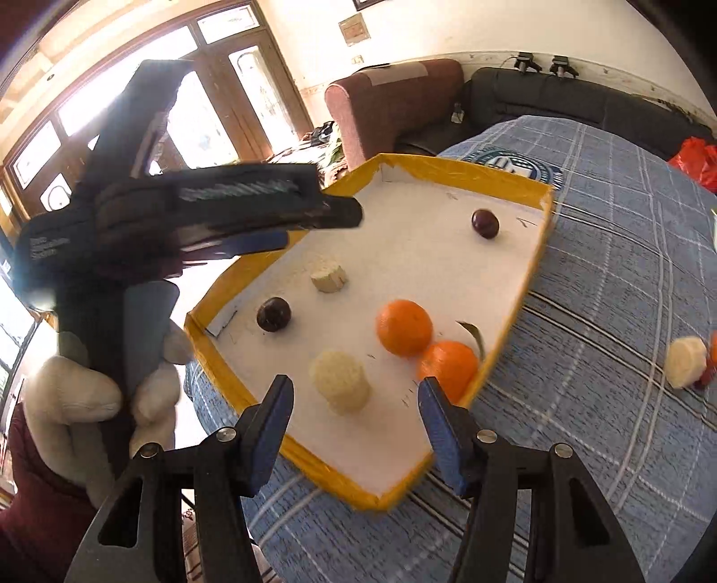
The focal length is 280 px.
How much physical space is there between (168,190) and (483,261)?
0.743 feet

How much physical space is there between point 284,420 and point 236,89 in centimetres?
325.3

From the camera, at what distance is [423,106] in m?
1.16

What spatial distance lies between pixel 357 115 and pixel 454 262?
3.887 ft

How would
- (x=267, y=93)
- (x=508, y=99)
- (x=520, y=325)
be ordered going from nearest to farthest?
(x=520, y=325) < (x=508, y=99) < (x=267, y=93)

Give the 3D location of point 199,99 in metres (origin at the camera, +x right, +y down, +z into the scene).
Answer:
(-1.570, -2.122, 1.836)

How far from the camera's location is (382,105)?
1060 mm

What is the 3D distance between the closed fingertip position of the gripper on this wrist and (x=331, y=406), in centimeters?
5.3

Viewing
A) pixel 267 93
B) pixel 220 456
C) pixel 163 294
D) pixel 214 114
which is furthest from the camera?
pixel 267 93

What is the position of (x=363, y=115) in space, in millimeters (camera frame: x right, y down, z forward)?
(43, -907, 1053)

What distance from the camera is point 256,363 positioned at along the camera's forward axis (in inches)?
8.25

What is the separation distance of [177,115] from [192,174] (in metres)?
3.08

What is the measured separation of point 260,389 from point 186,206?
0.16 metres

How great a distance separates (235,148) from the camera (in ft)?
7.80

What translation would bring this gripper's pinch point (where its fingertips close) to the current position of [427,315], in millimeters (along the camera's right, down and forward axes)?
(46, -33, 44)

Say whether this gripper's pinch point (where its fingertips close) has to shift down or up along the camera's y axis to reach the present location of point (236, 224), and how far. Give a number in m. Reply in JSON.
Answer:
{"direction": "up", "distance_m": 0.063}

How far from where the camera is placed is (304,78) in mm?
2234

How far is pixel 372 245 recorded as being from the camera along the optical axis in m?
0.26

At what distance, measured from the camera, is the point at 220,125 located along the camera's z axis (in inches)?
84.29

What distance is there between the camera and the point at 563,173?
27.5cm

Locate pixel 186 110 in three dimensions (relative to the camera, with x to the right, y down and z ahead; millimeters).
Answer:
(-1681, -1994, 1825)

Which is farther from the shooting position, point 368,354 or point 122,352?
point 368,354

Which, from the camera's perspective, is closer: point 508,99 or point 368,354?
point 368,354

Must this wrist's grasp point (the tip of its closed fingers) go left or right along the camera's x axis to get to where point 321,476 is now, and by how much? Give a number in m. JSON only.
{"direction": "left", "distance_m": 0.018}

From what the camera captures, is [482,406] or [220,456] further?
[482,406]

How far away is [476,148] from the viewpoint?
1.192ft

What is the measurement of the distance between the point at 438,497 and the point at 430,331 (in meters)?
0.10
